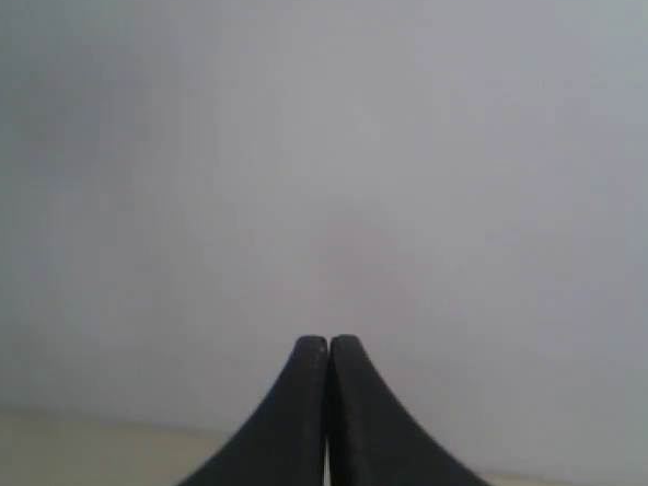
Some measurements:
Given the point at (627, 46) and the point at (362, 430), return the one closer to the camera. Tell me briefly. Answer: The nearer one is the point at (362, 430).
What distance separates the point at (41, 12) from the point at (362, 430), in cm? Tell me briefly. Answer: Around 79.3cm.
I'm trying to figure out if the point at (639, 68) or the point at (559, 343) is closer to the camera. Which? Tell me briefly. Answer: The point at (639, 68) is nearer the lens.
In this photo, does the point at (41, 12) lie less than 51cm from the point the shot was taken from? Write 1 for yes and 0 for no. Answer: 0
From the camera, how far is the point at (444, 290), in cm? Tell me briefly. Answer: Roughly 63.6cm from the viewpoint.
